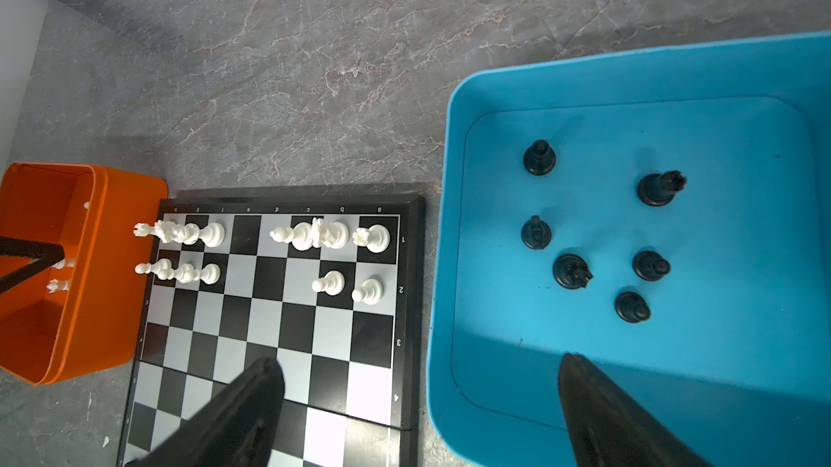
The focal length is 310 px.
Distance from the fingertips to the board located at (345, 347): 5.5 in.
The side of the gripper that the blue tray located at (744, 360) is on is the right.
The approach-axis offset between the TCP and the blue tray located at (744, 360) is 1.6 in.
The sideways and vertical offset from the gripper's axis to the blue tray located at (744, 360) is 6.5 in right and 2.0 in down.
